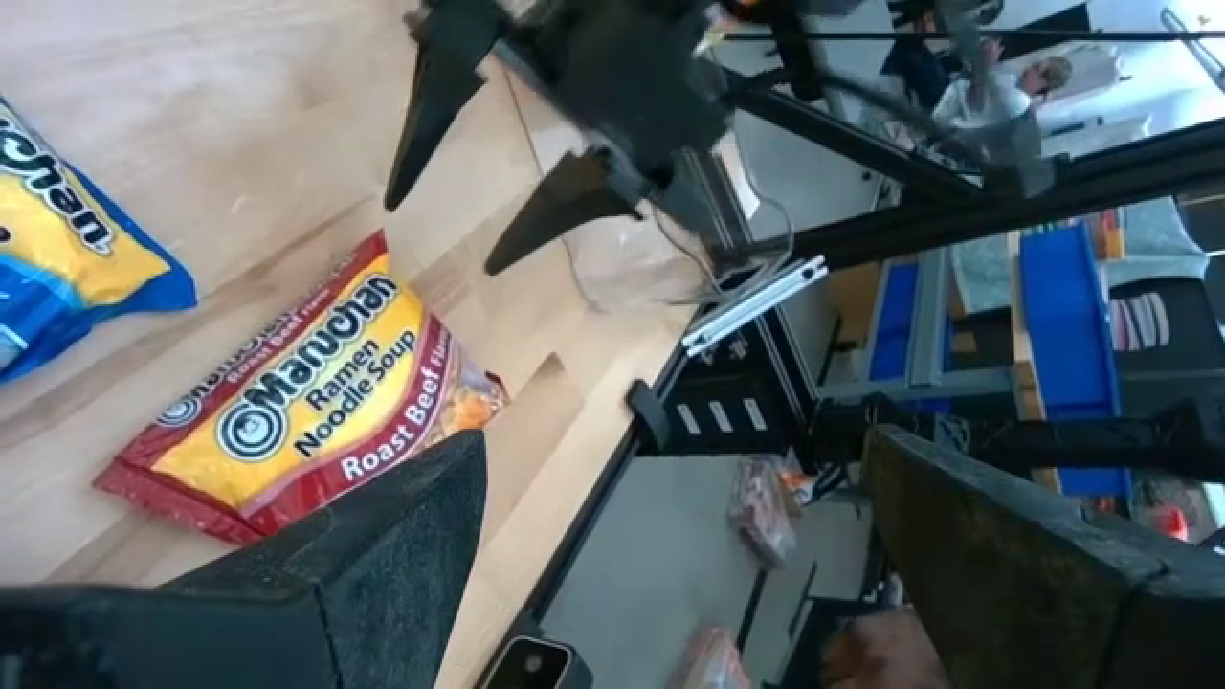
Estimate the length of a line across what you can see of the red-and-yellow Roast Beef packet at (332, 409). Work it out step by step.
Actual span ≈ 12.7 cm
Endpoints: (194, 527), (439, 319)
Apparent span = √((439 − 194)² + (527 − 319)²) = 321 px
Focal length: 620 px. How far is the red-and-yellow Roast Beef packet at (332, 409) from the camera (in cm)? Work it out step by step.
Distance = focal length × actual span ÷ apparent span = 620 × 12.7 ÷ 321 = 24.5 cm
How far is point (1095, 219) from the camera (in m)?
2.352
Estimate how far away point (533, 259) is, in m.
0.407
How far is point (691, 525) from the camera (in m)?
2.047
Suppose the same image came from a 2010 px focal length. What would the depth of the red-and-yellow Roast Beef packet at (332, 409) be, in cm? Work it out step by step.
Distance = focal length × actual span ÷ apparent span = 2010 × 12.7 ÷ 321 = 79.5 cm
